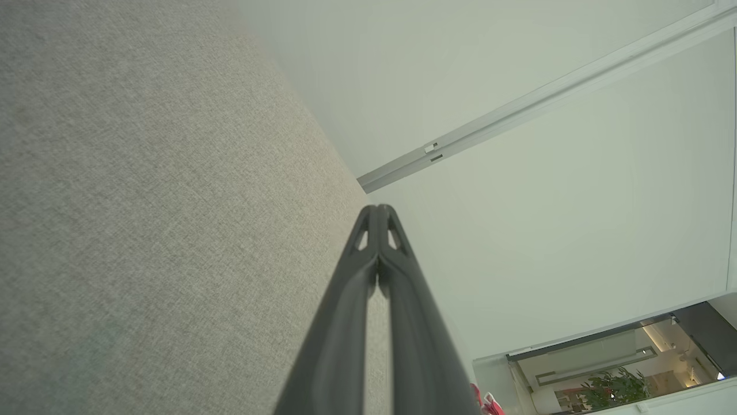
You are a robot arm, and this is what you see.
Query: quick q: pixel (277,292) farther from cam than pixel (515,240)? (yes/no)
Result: No
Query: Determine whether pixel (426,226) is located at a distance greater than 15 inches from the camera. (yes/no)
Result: Yes
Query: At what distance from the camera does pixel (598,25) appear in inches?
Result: 23.2
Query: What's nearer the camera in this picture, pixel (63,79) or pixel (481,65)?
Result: pixel (63,79)
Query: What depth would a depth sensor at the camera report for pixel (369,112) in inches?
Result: 29.0
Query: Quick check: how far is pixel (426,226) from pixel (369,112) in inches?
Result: 16.2
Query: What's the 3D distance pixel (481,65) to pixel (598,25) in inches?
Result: 10.1
